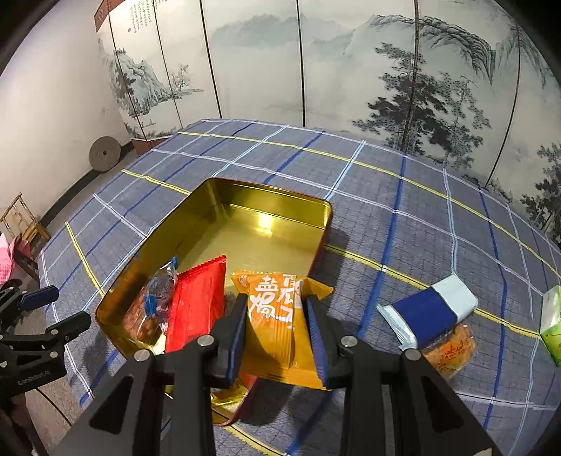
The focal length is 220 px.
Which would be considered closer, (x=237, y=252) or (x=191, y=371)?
(x=191, y=371)

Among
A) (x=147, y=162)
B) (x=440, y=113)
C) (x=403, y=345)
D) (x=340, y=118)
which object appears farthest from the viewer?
(x=340, y=118)

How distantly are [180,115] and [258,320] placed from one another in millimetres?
1650

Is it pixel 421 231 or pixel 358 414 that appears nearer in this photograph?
pixel 358 414

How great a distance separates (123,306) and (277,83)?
107.2 centimetres

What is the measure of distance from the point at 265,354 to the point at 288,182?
289 mm

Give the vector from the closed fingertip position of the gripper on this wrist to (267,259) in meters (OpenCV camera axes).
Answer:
(-0.011, -0.017, 0.116)

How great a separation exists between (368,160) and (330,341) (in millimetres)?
399

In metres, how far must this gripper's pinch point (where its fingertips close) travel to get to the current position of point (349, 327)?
0.098

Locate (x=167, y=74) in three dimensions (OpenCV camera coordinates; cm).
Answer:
(-74.9, -114.9, 99.7)

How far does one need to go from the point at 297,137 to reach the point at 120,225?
417mm

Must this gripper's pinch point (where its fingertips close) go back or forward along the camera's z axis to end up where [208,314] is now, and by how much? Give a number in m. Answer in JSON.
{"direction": "forward", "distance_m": 0.021}

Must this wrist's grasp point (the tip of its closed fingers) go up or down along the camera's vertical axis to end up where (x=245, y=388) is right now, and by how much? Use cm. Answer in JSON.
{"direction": "down", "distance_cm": 8.5}

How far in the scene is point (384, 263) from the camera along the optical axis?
0.747 ft

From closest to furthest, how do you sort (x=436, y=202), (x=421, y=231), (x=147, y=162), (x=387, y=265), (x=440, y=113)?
1. (x=387, y=265)
2. (x=421, y=231)
3. (x=436, y=202)
4. (x=147, y=162)
5. (x=440, y=113)

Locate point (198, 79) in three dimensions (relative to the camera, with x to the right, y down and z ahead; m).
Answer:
(-0.462, -0.965, 0.943)

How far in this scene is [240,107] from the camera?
100.4 centimetres

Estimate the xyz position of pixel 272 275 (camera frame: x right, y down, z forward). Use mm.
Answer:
(-2, 18, 117)

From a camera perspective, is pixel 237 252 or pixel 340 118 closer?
pixel 237 252

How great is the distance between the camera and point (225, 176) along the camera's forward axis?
366 mm

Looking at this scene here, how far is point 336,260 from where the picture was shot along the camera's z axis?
23.7 centimetres

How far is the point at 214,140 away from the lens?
0.490 metres

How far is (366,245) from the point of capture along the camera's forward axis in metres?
0.248

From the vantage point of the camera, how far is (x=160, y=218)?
0.310m

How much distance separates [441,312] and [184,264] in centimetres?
29.4

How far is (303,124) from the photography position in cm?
96.9

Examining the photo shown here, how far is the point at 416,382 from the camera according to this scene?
0.163 feet
